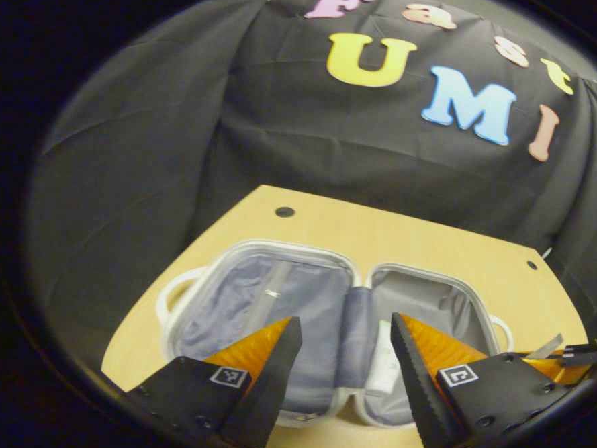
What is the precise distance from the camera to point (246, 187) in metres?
1.177

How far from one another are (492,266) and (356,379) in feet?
2.036

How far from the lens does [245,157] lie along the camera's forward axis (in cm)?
110.1

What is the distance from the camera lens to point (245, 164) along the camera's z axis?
112.0 cm

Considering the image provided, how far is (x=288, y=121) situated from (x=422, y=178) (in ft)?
2.314

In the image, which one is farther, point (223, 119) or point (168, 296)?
point (223, 119)

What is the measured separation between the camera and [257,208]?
2.345 feet

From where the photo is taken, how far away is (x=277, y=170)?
106.5 centimetres

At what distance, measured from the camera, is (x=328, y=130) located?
35.19 inches

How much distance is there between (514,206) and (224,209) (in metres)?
1.675

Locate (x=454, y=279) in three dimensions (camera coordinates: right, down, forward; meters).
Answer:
(0.302, 0.127, 0.326)

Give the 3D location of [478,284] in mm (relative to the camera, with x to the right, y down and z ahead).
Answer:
(478, 190, 409)

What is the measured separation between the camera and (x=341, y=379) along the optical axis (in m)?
0.197

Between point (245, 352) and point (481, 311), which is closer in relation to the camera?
point (245, 352)

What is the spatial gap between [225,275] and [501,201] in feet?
3.878

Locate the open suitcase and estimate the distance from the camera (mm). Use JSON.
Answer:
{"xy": [346, 299], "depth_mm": 323}

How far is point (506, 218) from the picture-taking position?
0.711 metres

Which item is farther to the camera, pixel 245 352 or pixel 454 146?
pixel 454 146
